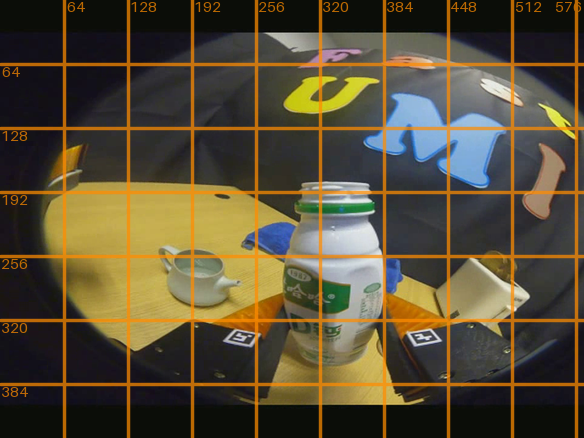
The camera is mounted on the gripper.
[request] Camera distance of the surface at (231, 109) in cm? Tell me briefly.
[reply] It's roughly 59.2 cm from the lens.
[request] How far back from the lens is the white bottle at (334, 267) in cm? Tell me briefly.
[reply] About 7.9 cm from the camera.
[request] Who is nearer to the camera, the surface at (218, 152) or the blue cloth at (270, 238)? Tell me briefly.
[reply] That would be the blue cloth at (270, 238).
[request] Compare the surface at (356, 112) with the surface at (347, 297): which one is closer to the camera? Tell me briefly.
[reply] The surface at (347, 297), I think.
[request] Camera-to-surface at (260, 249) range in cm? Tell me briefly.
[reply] Looks like 38.6 cm.
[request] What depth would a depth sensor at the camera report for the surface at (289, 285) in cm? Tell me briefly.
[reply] Around 9.5 cm.
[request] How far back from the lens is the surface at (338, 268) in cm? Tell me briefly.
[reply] About 7.9 cm.
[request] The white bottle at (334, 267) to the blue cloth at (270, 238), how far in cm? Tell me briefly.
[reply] ~34.2 cm
